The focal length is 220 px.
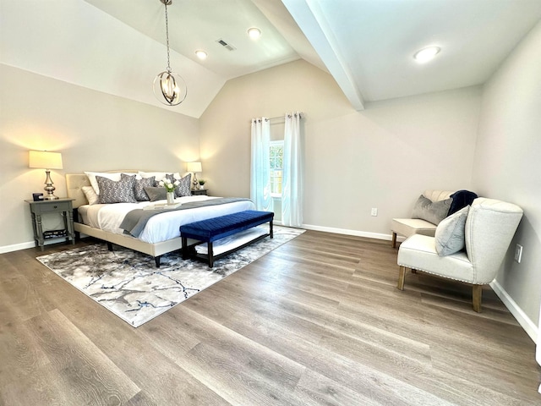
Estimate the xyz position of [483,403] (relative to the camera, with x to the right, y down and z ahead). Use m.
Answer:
(1.03, 0.97, 1.07)

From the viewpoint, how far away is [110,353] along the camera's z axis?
1359 millimetres

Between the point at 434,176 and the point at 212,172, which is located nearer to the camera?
the point at 434,176

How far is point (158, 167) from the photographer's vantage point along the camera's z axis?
496cm

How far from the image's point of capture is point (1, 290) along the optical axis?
6.82ft

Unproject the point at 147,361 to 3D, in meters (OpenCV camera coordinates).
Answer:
(-0.73, 0.94, 1.31)

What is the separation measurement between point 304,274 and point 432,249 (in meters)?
1.22

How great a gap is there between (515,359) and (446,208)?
174 centimetres

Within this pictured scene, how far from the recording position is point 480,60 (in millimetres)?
2277

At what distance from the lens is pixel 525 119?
1805 millimetres

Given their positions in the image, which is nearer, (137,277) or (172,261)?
(137,277)

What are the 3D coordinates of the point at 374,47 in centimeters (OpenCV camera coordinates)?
(103, -153, 217)

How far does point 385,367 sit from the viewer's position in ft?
4.17

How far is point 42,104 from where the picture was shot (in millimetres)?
3311

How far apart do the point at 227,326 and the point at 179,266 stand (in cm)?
129

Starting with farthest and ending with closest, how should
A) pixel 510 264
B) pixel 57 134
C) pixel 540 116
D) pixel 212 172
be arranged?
pixel 212 172 → pixel 57 134 → pixel 510 264 → pixel 540 116

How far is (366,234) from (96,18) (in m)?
5.21

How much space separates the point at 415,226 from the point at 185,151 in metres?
5.03

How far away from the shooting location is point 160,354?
1.36 meters

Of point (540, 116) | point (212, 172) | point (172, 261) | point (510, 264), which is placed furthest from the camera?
point (212, 172)

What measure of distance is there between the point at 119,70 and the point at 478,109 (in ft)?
18.2

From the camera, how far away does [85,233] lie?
11.3 feet
